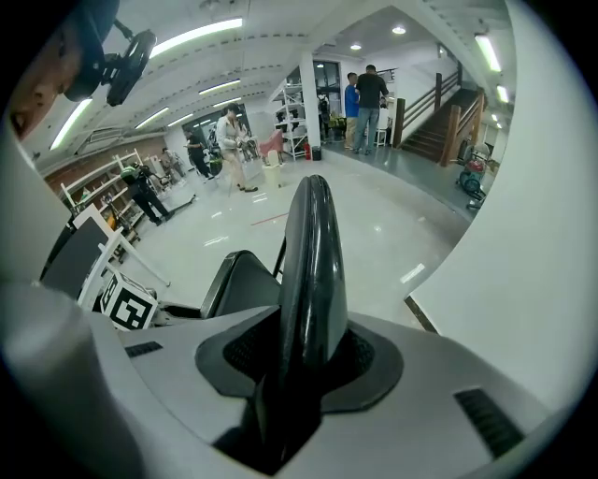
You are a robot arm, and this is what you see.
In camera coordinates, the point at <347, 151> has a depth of 9.2 feet.
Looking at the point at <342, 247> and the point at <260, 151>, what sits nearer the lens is the point at <342, 247>.
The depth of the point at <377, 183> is 6.6 feet.
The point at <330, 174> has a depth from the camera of 8.5 feet.
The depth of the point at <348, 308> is 2.9 feet.
